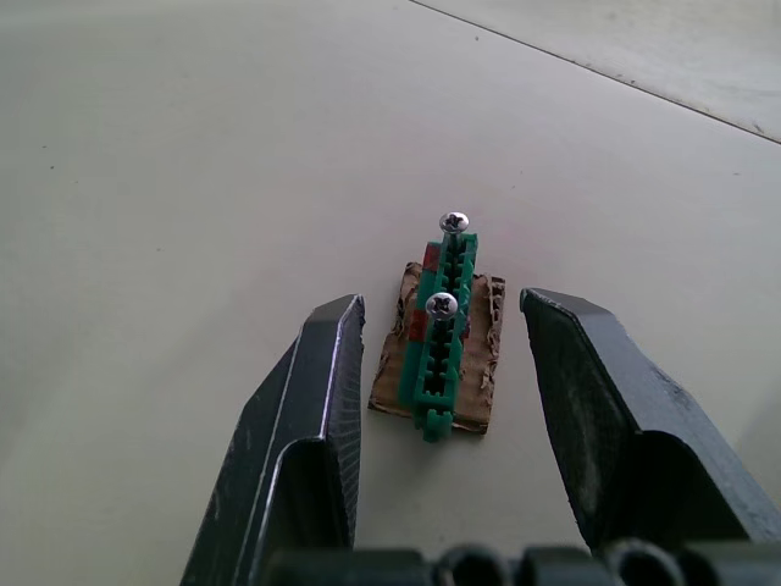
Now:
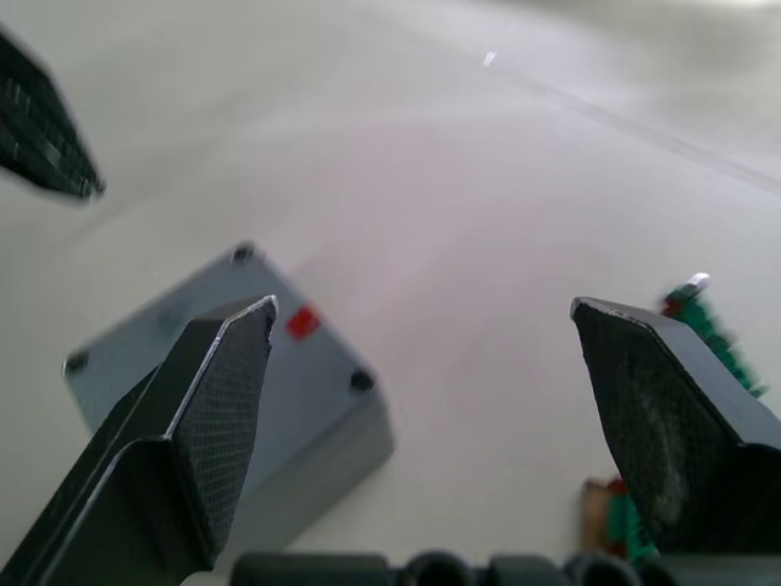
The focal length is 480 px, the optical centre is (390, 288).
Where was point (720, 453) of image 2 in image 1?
on the gripper
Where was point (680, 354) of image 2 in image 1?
on the gripper
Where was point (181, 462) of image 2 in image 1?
on the gripper
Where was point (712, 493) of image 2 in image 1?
on the gripper
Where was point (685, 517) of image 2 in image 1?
on the gripper
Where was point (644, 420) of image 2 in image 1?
on the gripper
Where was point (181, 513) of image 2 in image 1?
on the gripper
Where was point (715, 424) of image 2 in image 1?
on the gripper
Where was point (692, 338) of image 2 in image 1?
on the gripper
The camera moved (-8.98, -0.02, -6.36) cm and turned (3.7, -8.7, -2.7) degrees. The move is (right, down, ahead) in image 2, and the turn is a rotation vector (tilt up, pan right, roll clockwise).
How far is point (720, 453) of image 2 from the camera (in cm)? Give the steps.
Match in image 1: it moves with the camera, so can't triangulate
Depth by eye ≈ 5.8 cm
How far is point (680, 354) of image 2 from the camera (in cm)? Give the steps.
Match in image 1: it moves with the camera, so can't triangulate
Depth by eye ≈ 6.8 cm
